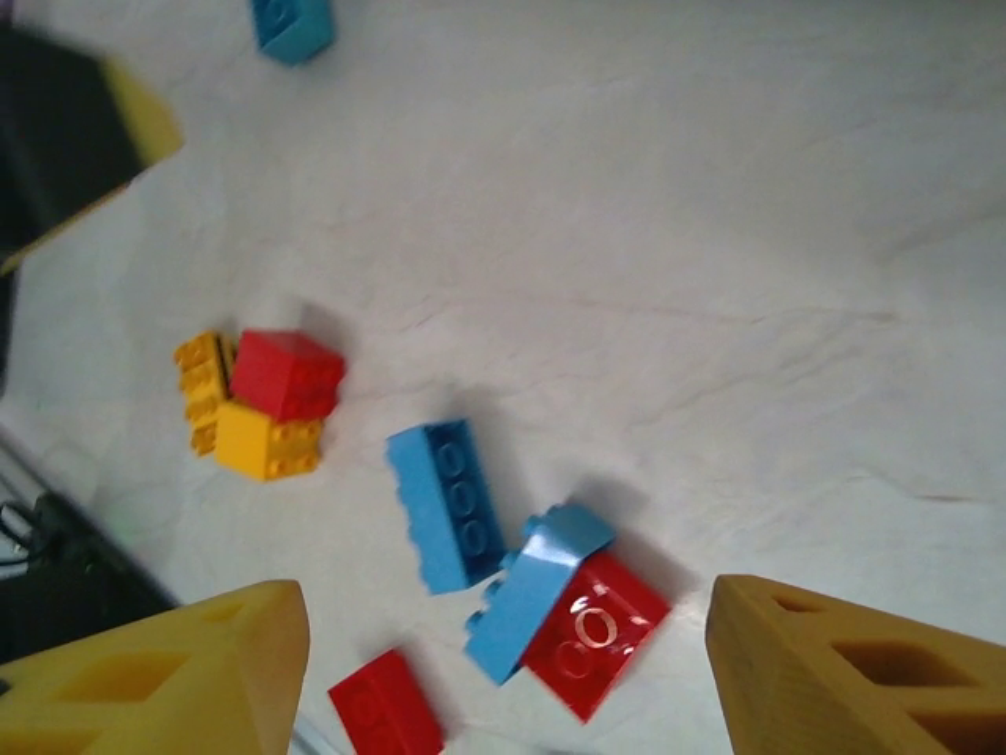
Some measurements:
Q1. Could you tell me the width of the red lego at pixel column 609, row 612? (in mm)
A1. 30 mm.

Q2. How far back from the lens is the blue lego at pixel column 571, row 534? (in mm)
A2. 213 mm.

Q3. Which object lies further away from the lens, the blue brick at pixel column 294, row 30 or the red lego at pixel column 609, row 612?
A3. The blue brick.

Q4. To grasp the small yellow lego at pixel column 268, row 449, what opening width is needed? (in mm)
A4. 29 mm.

